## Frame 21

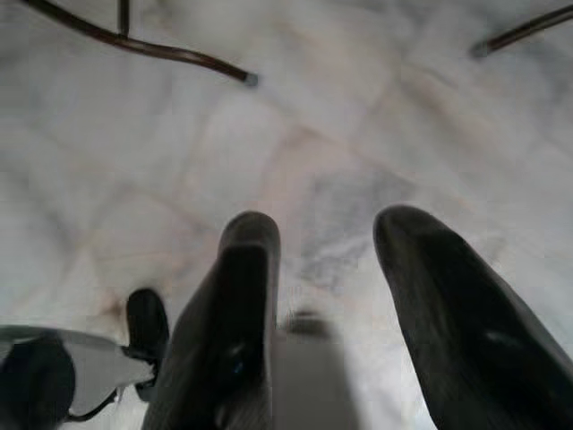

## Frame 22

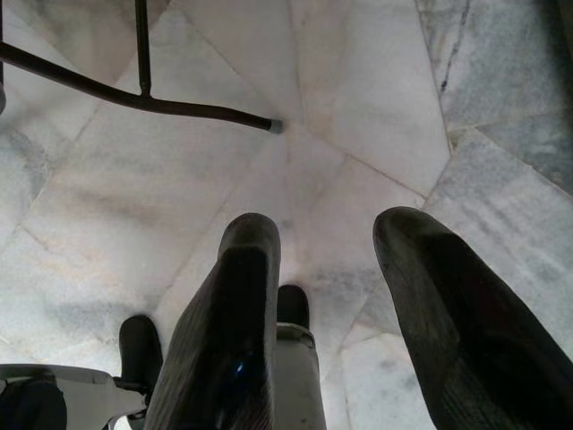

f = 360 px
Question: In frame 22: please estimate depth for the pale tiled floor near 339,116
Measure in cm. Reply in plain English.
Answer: 68.6 cm, roughly.

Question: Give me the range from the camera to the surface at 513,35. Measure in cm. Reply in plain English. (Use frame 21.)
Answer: Maybe 65.0 cm.

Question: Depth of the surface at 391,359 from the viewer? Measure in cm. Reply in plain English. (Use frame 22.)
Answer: Its depth is about 63.3 cm.

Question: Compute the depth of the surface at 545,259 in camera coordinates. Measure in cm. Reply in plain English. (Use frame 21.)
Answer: 63.3 cm, roughly.

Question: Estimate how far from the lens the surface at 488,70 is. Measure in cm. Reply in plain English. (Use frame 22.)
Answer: It's roughly 69.1 cm from the lens.

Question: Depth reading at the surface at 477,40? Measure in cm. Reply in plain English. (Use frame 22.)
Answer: Somewhere near 70.1 cm.

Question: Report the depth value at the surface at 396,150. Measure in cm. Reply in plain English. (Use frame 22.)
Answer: Looks like 67.5 cm.

